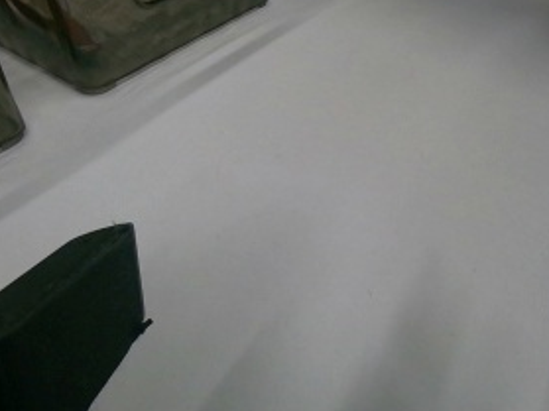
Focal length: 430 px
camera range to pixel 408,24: 293mm
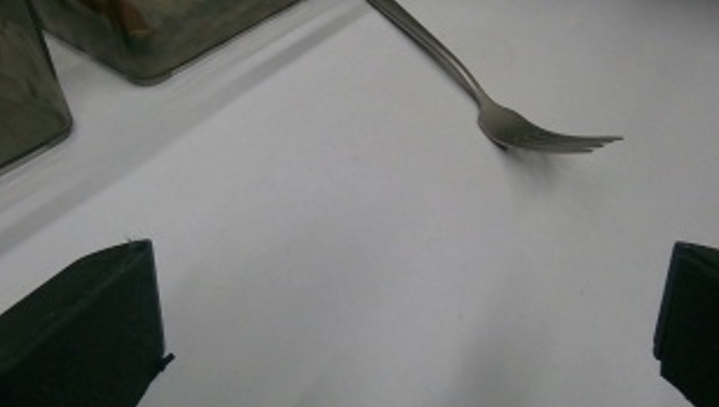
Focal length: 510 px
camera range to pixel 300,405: 134mm
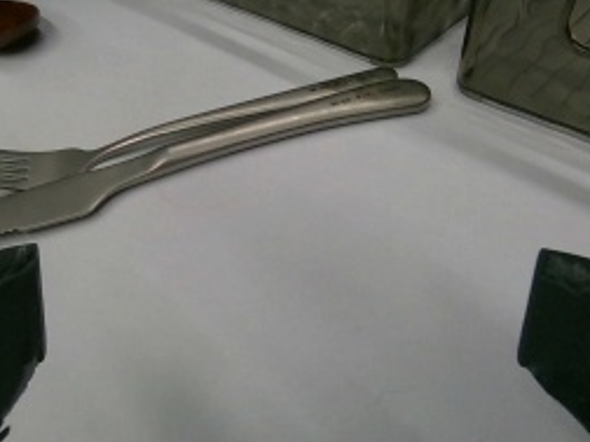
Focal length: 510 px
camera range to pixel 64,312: 151mm
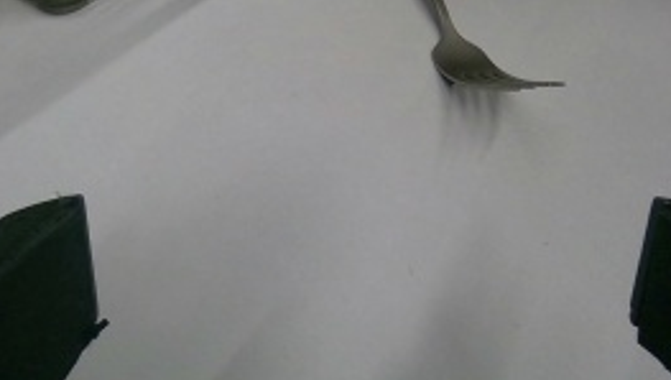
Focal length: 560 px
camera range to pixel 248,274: 149mm
